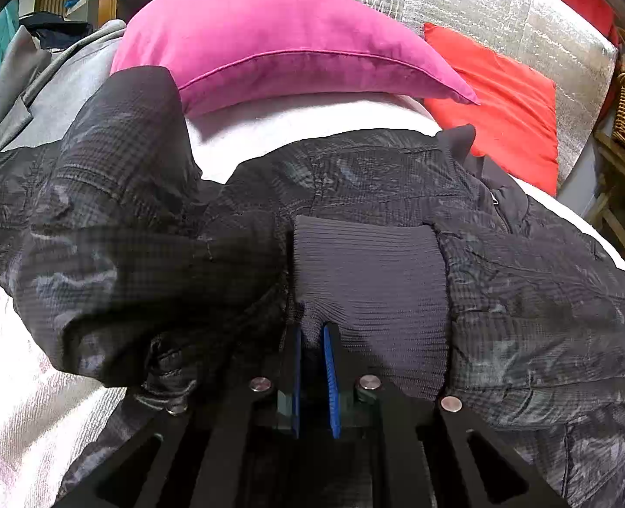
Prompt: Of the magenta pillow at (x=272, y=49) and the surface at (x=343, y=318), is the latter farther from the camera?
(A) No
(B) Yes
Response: (A) No

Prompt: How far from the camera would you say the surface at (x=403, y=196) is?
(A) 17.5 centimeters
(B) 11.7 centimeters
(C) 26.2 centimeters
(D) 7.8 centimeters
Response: (A) 17.5 centimeters

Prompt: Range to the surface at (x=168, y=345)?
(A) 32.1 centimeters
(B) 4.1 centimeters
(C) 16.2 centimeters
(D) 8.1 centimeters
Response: (D) 8.1 centimeters

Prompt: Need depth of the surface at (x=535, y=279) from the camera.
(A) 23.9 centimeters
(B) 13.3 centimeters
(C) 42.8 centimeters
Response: (B) 13.3 centimeters

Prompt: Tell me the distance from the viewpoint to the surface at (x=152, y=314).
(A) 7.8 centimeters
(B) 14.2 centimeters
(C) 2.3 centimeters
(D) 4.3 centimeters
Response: (A) 7.8 centimeters

